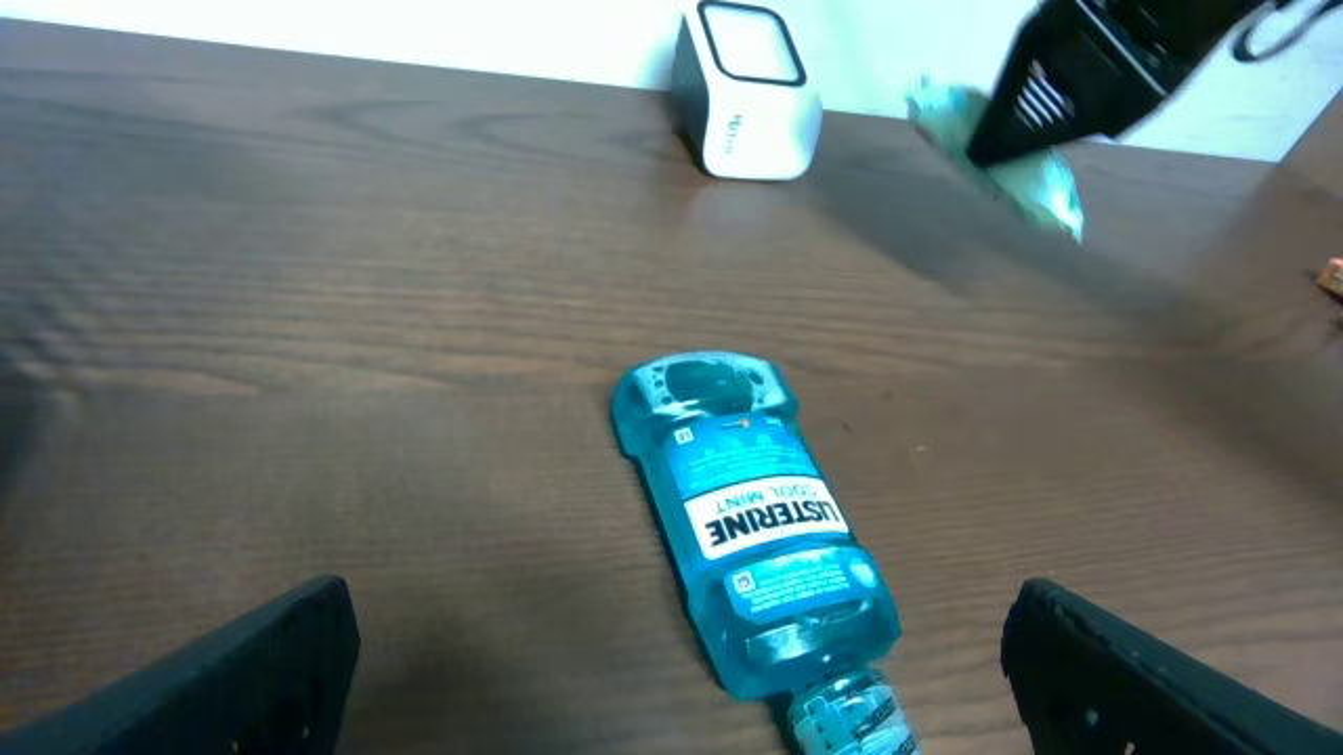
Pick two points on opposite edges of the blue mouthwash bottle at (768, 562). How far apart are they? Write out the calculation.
Actual size ≈ 6.2 cm
Edge pixels: (687, 598), (849, 528)
Apparent size = √((849 - 687)² + (598 - 528)²) = 176 px
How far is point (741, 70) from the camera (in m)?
0.467
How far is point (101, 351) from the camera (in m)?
0.270
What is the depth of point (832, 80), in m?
0.623
